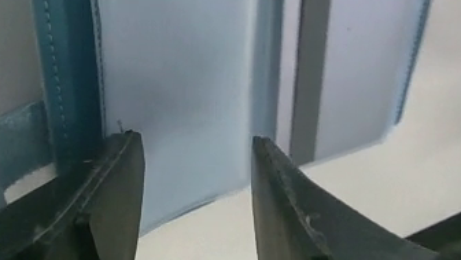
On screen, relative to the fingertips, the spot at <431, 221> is lower.
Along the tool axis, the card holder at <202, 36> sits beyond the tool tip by 3cm.
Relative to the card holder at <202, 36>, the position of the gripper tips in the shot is lower.
